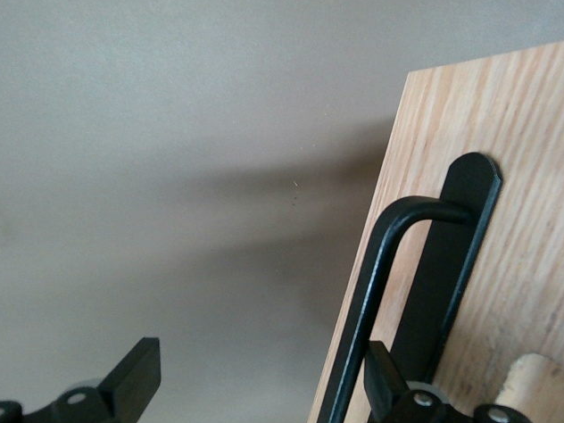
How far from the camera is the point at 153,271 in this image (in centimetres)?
38.2

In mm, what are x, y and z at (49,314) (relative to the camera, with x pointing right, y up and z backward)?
(-254, -113, -376)

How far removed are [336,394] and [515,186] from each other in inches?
4.36

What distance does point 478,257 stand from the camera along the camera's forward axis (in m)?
0.14

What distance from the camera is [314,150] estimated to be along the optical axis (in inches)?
14.73

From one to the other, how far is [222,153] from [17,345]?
12.23 inches

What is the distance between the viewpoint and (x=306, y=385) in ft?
1.51

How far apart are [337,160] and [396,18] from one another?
15.3 centimetres

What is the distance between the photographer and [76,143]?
13.19 inches

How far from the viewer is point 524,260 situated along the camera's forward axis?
0.13 meters

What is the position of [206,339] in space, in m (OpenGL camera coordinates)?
(-0.091, -0.155, -0.416)

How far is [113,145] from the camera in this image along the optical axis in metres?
0.34

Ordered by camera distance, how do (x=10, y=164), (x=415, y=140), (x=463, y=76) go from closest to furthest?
(x=463, y=76) < (x=415, y=140) < (x=10, y=164)

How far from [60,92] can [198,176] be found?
14.5 centimetres

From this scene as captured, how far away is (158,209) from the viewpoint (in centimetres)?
36.4

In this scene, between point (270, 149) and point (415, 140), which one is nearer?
point (415, 140)

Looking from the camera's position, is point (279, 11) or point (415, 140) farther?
point (279, 11)

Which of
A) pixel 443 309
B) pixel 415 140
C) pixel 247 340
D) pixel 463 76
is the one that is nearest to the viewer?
pixel 443 309

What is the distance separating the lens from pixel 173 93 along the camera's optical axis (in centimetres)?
33.7

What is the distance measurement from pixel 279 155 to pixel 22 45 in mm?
249

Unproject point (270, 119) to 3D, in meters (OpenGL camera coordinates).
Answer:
(-0.011, 0.095, -0.358)

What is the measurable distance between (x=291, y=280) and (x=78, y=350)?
25.6cm

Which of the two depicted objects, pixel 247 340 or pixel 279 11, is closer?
pixel 279 11
